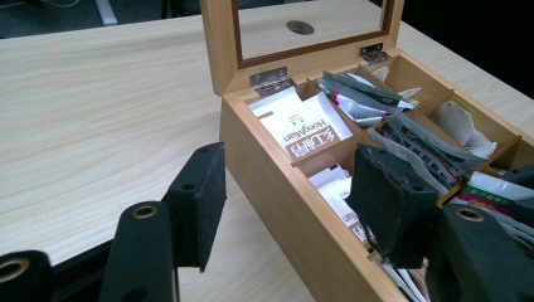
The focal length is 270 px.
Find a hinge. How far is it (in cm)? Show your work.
Location: (270, 82)
Edges: (267, 70), (273, 92)
Apparent size = sqrt((273 - 267)^2 + (92 - 70)^2) = 23 px
Actual size: about 1.9 cm
Distance from the camera = focal length * actual size / apparent size = 270 * 1.9 / 23 = 22.3 cm
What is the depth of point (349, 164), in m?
0.225
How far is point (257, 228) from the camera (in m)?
0.225
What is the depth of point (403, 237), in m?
0.075
